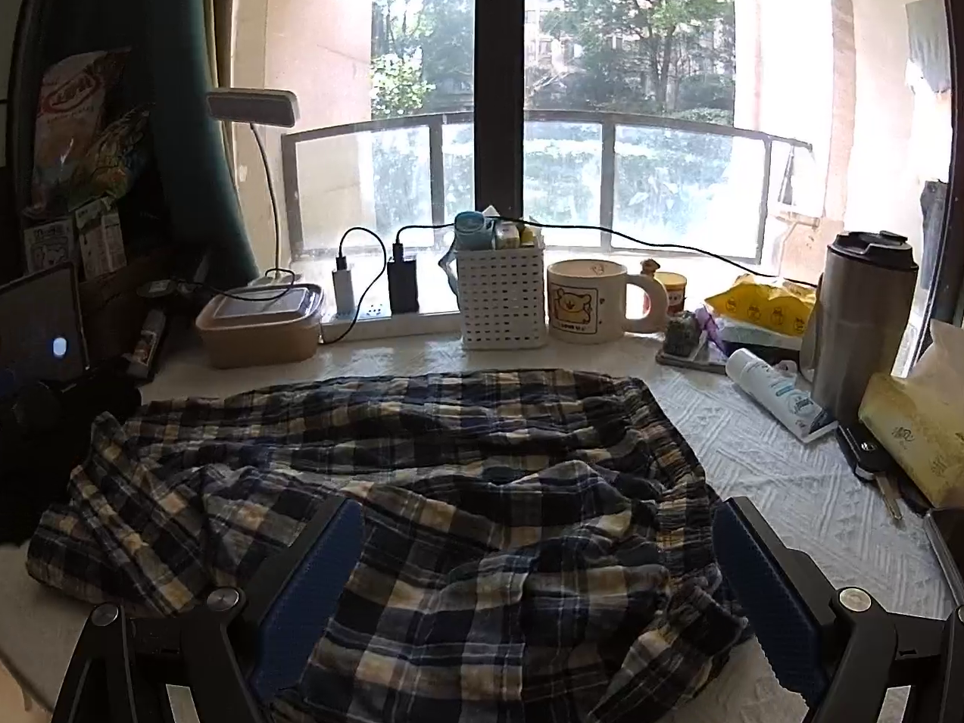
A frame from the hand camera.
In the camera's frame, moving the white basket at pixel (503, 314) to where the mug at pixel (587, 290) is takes 3.7 inches right, 1.1 inches up and 0.1 inches back.
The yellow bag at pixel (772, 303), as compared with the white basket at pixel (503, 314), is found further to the right in the image.
